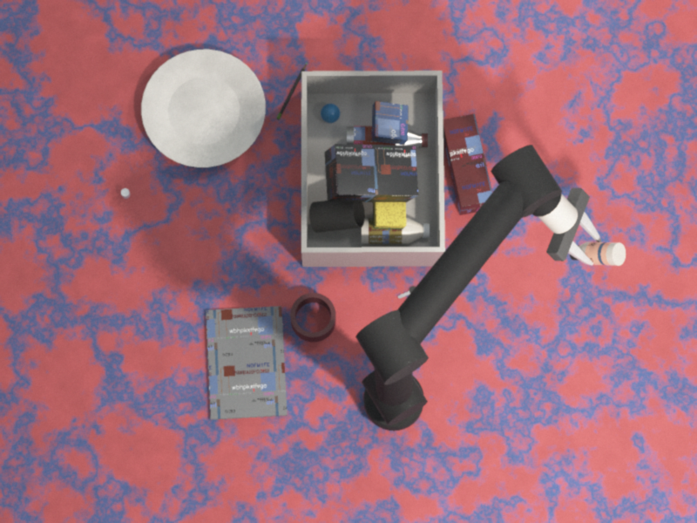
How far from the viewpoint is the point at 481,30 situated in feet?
16.339

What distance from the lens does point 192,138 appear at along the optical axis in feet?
16.117

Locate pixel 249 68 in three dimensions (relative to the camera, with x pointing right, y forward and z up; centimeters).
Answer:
(-21.6, 493.3, 42.1)

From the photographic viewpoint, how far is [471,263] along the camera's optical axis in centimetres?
425.3

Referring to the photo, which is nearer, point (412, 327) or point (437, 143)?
point (412, 327)

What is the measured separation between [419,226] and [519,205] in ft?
1.812

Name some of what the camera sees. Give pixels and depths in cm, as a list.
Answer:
- pencil [291, 93]: 493.5 cm

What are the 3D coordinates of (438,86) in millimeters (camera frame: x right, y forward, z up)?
(192, 4820, 372)

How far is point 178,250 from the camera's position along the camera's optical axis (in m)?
4.853

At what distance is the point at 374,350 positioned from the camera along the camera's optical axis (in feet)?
13.744

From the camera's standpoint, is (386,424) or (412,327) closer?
(412,327)

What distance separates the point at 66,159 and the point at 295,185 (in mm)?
501

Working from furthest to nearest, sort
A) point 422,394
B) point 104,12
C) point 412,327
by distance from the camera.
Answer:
1. point 104,12
2. point 422,394
3. point 412,327

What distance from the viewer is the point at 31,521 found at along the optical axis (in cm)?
470.5

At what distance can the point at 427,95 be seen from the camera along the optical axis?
4.939 meters

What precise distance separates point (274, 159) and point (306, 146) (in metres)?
0.139

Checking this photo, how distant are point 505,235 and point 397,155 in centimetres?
50.4

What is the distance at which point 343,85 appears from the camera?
4890 mm
